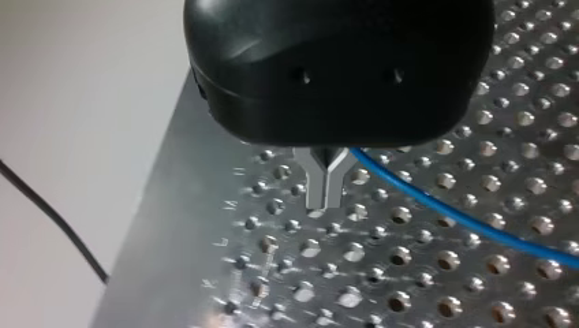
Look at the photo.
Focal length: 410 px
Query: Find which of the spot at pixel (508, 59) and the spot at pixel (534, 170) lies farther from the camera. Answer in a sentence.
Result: Comparing how far the spot at pixel (508, 59) and the spot at pixel (534, 170) are from the camera, the farther is the spot at pixel (508, 59).
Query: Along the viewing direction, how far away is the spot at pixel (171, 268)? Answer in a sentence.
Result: From the viewpoint of this photo, the spot at pixel (171, 268) is 0.195 m away.
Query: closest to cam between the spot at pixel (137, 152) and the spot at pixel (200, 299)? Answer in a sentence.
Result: In the comparison between the spot at pixel (137, 152) and the spot at pixel (200, 299), the closer to the camera is the spot at pixel (200, 299).
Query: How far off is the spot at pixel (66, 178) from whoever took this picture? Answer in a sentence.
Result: The distance from the camera to the spot at pixel (66, 178) is 0.239 m.
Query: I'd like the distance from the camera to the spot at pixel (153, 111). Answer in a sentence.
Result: Seen from the camera, the spot at pixel (153, 111) lies at a depth of 0.256 m.
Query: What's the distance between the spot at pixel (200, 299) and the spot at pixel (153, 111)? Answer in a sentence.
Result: The distance of the spot at pixel (200, 299) from the spot at pixel (153, 111) is about 0.127 m.
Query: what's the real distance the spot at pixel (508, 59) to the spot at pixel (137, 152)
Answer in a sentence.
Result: In the real scene, the spot at pixel (508, 59) and the spot at pixel (137, 152) are separated by 0.219 m, point to point.
